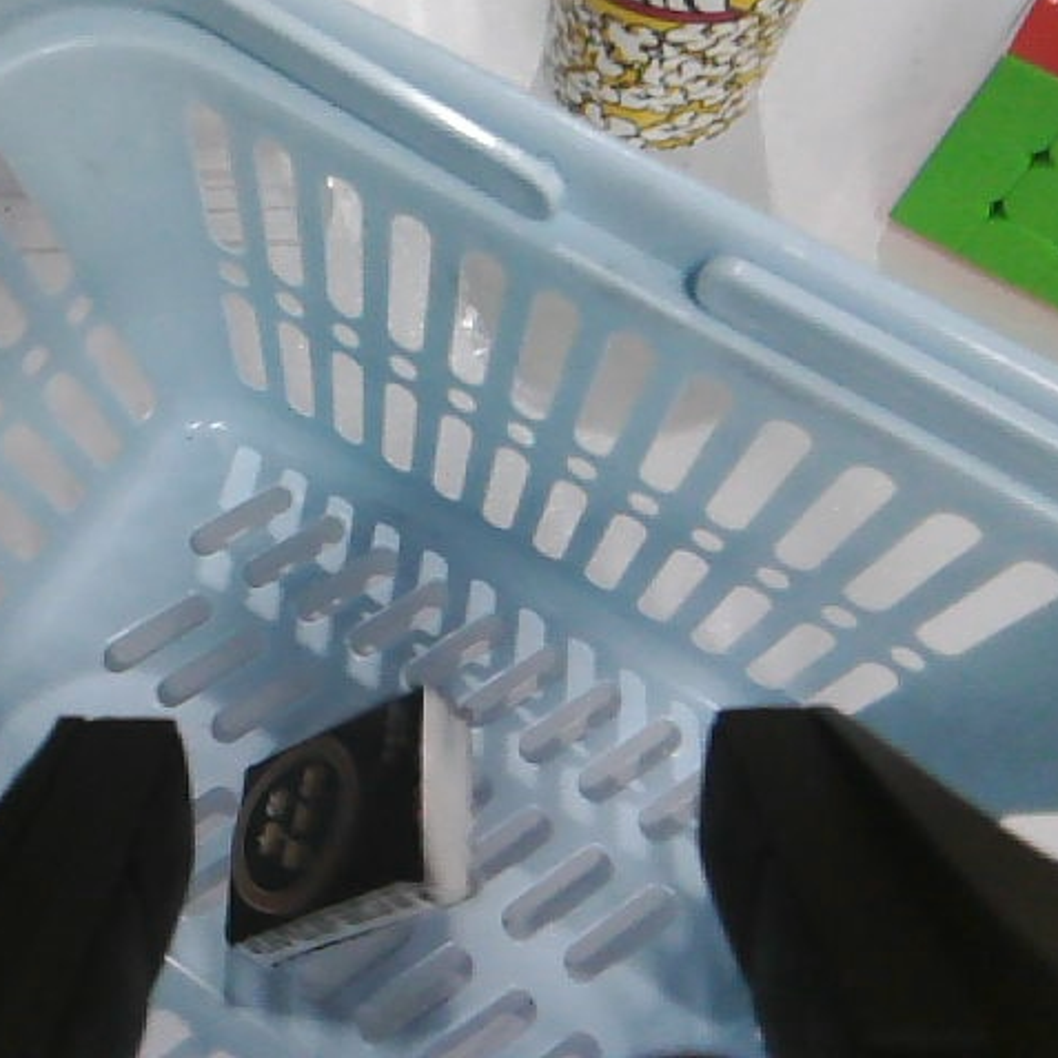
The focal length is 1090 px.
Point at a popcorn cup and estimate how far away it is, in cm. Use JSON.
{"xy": [675, 47], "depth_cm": 38.0}
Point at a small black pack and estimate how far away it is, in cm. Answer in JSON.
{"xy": [336, 826], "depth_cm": 27.4}
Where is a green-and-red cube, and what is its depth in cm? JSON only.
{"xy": [1030, 149], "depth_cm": 36.3}
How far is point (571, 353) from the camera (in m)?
0.250
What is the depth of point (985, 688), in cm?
26.0
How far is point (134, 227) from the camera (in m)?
0.292
